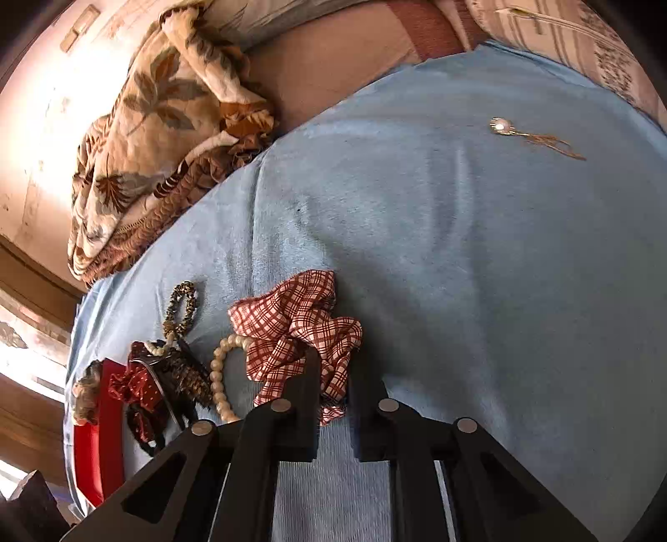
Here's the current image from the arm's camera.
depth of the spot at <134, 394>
175 mm
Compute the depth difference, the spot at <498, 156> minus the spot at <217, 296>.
-80 mm
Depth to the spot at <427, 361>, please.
109 mm
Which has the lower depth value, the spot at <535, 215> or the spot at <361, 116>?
the spot at <535, 215>
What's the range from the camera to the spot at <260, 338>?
135 mm
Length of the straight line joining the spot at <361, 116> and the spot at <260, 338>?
253 mm
